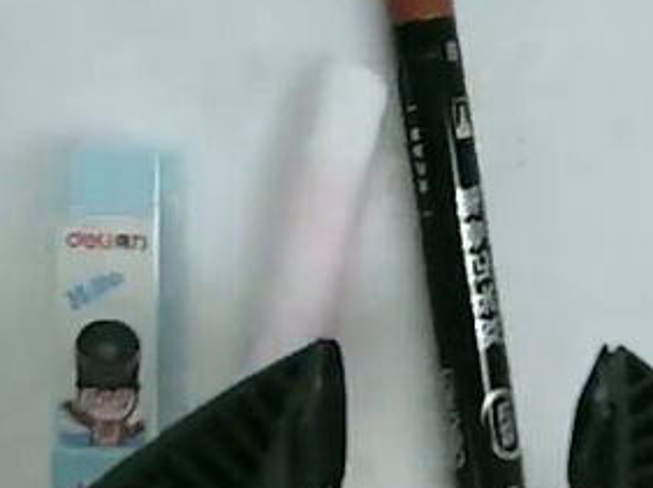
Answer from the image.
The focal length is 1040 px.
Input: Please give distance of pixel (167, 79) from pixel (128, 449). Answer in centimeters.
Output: approx 6 centimeters
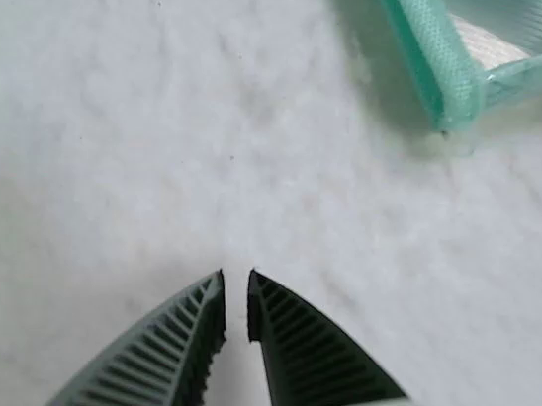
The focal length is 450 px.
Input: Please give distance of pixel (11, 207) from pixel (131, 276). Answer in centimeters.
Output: approx 7 centimeters
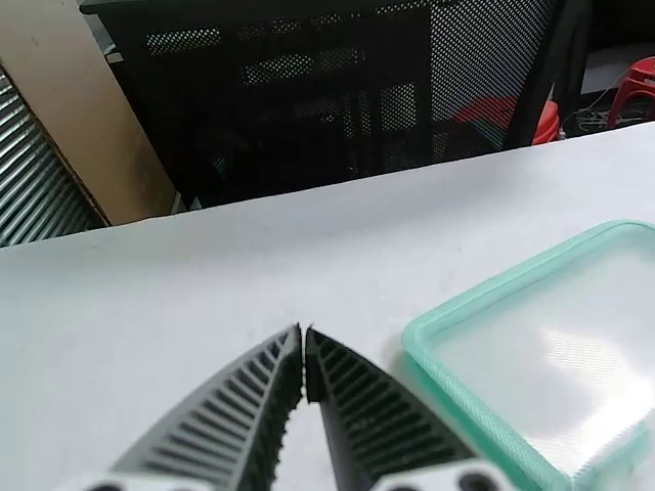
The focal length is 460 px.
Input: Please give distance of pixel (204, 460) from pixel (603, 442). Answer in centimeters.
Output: approx 22 centimeters
